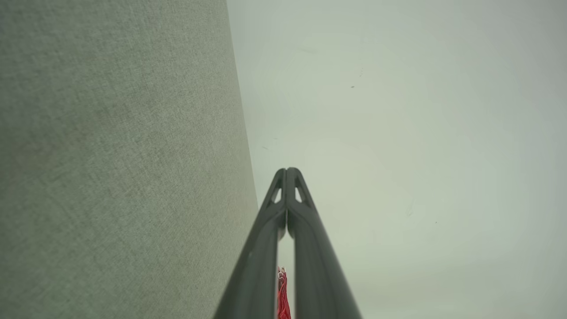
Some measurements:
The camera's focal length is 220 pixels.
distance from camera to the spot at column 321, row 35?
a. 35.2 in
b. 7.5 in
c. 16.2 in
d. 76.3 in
c.
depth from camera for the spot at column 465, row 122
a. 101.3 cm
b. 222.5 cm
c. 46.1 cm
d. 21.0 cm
c.
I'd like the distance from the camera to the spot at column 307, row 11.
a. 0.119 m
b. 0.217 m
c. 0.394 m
c.
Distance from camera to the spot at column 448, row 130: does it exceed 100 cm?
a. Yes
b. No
b.
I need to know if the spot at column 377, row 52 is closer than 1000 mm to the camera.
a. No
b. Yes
b.
